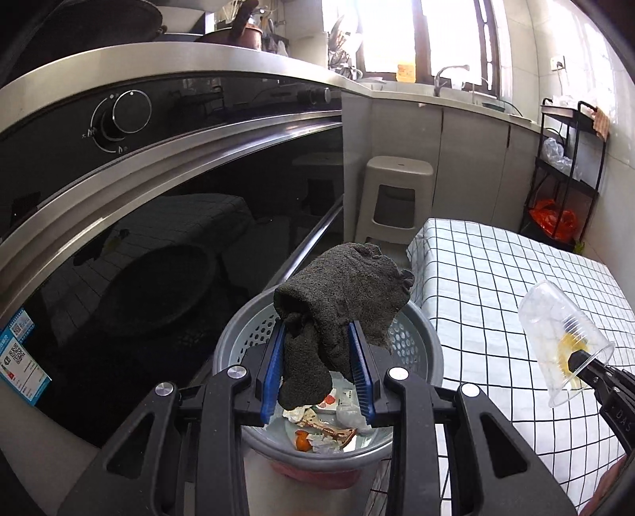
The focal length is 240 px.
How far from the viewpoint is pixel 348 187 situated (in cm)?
85.0

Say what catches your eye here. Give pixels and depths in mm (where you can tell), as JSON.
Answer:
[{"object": "grey perforated bin", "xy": [420, 341], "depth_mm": 274}, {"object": "beige stool", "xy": [397, 198], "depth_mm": 901}, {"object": "black shelf rack", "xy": [563, 174]}, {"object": "crumpled dark grey cloth", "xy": [341, 293], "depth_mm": 123}]

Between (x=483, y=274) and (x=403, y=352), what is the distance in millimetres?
221

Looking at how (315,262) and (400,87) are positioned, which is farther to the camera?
(400,87)

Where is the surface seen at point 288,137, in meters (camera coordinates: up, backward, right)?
(0.241, -0.411, -0.055)

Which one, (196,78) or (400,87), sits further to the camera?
(400,87)

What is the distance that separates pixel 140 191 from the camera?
18.7cm

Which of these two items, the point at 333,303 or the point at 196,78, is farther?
the point at 196,78

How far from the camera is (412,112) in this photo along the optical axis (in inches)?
36.68

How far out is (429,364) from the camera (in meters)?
0.236

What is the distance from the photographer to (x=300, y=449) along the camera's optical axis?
1.164ft

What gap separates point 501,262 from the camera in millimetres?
397

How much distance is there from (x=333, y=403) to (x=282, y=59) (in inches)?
24.42

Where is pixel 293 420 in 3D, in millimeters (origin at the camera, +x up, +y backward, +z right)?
(-291, -390, -46)

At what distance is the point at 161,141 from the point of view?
0.629 ft

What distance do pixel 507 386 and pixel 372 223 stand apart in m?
0.862

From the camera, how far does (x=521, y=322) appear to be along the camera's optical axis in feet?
0.904

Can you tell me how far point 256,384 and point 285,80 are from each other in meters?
0.457
